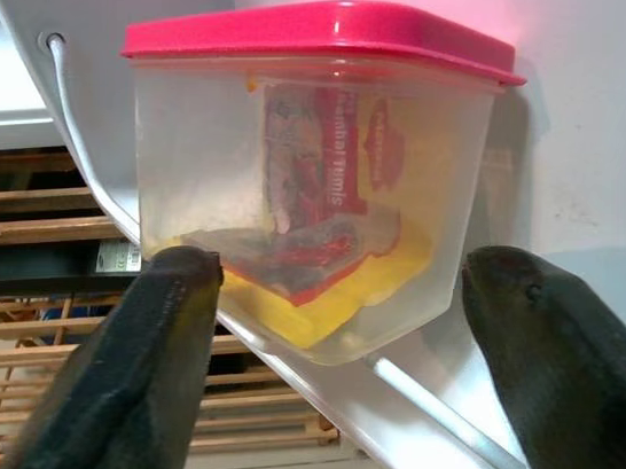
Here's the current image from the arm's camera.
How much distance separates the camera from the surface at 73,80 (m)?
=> Maybe 0.184 m.
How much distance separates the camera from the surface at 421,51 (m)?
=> Maybe 0.086 m.
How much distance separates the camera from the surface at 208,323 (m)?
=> Maybe 0.090 m.
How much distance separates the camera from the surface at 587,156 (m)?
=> Maybe 0.110 m.
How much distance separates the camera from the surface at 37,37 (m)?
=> Maybe 0.168 m.
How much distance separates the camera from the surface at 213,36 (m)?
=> Maybe 0.110 m.
